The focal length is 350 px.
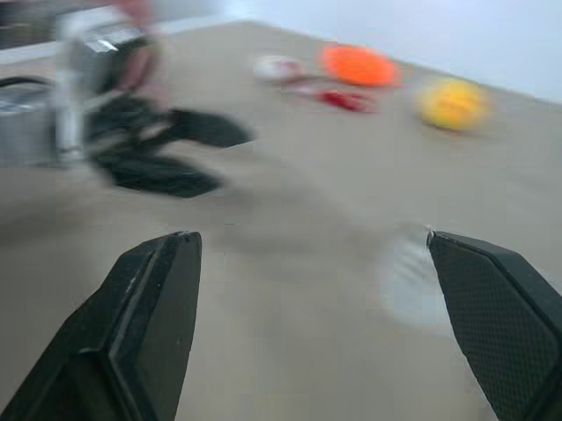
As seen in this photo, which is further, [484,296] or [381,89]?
[381,89]

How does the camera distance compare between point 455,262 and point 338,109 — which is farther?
point 338,109

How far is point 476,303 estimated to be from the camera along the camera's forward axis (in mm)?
78

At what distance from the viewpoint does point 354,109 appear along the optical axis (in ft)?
1.552

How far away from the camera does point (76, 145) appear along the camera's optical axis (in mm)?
252

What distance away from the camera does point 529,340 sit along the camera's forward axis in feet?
0.202

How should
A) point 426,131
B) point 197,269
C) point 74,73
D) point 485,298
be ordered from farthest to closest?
point 426,131, point 74,73, point 197,269, point 485,298

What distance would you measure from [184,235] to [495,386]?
0.077 meters

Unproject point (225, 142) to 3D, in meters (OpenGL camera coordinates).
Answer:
(-0.047, 0.057, -0.289)

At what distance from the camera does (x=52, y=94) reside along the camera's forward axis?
25.2cm

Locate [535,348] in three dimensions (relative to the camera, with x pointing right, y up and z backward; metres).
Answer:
(0.045, -0.024, -0.061)

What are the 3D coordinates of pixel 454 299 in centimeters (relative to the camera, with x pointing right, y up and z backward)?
(4.5, -2.3, -8.9)

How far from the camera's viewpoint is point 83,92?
0.774 feet

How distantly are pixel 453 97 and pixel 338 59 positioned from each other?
0.207 m

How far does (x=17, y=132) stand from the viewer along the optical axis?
0.253 m

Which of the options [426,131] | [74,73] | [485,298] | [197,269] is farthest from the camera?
[426,131]

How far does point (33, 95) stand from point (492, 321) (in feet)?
1.025

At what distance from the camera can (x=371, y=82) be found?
53.2 centimetres

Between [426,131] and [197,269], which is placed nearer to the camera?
[197,269]

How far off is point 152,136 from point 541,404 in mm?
279

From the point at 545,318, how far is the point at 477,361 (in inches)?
0.95

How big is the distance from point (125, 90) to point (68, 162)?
0.074 metres

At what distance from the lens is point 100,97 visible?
9.59 inches
